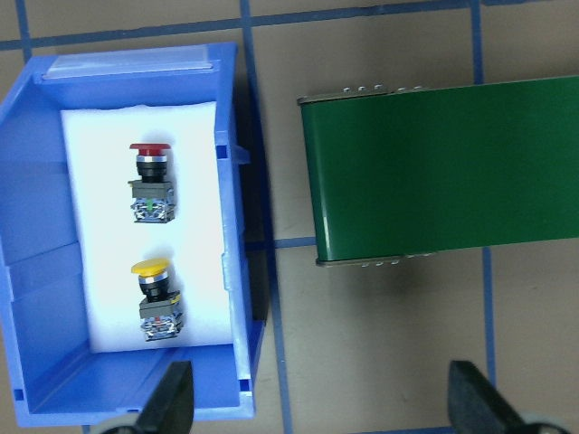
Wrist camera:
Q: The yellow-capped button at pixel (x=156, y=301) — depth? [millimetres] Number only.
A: 416
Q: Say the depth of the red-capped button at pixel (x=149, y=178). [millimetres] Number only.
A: 403
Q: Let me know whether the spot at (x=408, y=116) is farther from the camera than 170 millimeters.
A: Yes
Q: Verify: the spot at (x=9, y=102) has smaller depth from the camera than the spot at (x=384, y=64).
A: Yes
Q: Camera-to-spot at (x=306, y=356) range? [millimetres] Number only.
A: 483
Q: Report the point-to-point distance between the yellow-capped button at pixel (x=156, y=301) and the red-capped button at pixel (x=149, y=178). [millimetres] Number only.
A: 121
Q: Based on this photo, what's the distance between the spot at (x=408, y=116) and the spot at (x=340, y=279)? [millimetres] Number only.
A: 192
